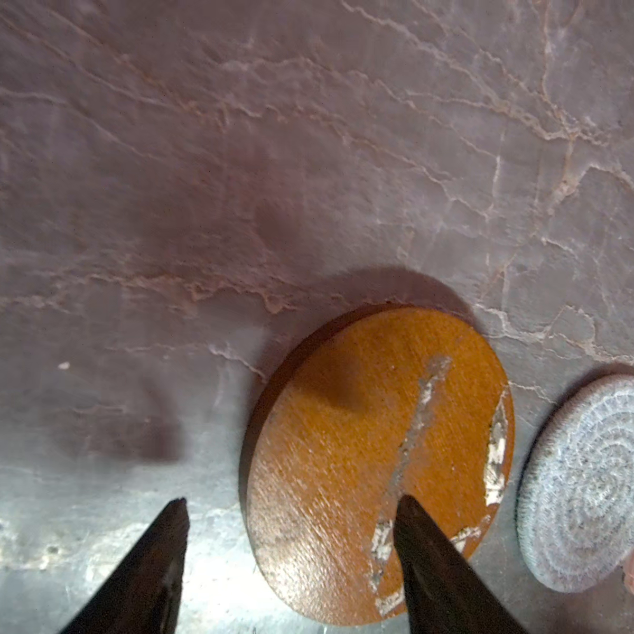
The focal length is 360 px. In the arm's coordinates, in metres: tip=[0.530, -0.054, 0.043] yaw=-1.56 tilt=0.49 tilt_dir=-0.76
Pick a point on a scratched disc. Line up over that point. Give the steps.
Scratched disc: at (385, 410)
Going straight down, the gripper lands at: (274, 483)
Error right in the image ~ 0.038 m
Error up in the image ~ 0.018 m
Image right, in the arm's axes = (cos(yaw), sin(yaw)) = (cos(-1.56), sin(-1.56)) = (0.011, -1.000)
Image up, in the arm's axes = (-sin(yaw), cos(yaw)) = (1.000, 0.011)
Move = error right * image right + error up * image up = 0.038 * (0.011, -1.000) + 0.018 * (1.000, 0.011) = (0.018, -0.038) m
Target = tip + move = (0.530, -0.054) + (0.018, -0.038) = (0.548, -0.092) m
Distance to move = sqrt(0.018**2 + (-0.038)**2) = 0.042 m
Already lined up (within 0.02 m)? 0.042 >= 0.02, so no
